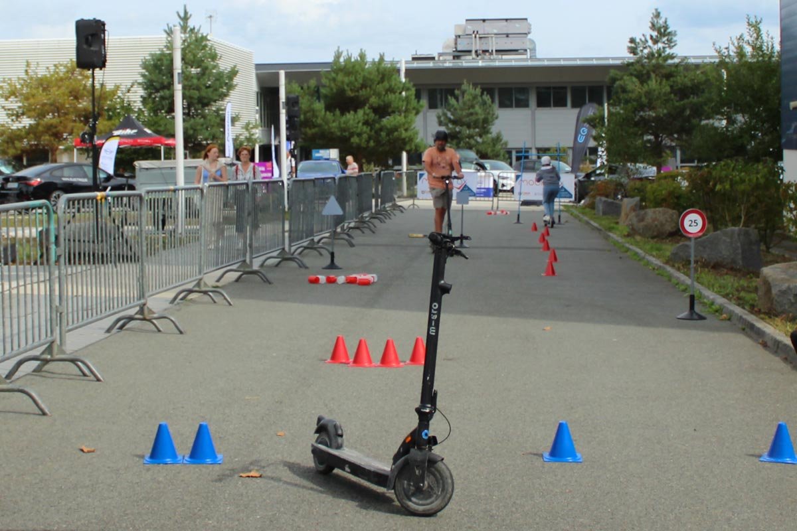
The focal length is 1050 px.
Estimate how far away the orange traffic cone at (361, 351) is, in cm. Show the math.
Edge pixels: (362, 338), (362, 367)
True size ≈ 24.4 cm
Apparent size = 367 - 338 = 29 px
Depth = focal length * true size / apparent size = 1050 * 24.4 / 29 = 883.4 cm
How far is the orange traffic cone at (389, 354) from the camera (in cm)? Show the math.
Edge pixels: (390, 338), (390, 367)
True size ≈ 24.7 cm
Apparent size = 367 - 338 = 29 px
Depth = focal length * true size / apparent size = 1050 * 24.7 / 29 = 894.3 cm
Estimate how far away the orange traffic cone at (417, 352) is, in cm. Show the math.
Edge pixels: (421, 337), (411, 365)
True size ≈ 25.4 cm
Apparent size = sqrt((421 - 411)^2 + (365 - 337)^2) = 30 px
Depth = focal length * true size / apparent size = 1050 * 25.4 / 30 = 889.0 cm
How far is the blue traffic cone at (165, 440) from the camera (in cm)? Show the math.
Edge pixels: (163, 421), (163, 464)
True size ≈ 24.0 cm
Apparent size = 464 - 421 = 43 px
Depth = focal length * true size / apparent size = 1050 * 24.0 / 43 = 586.0 cm
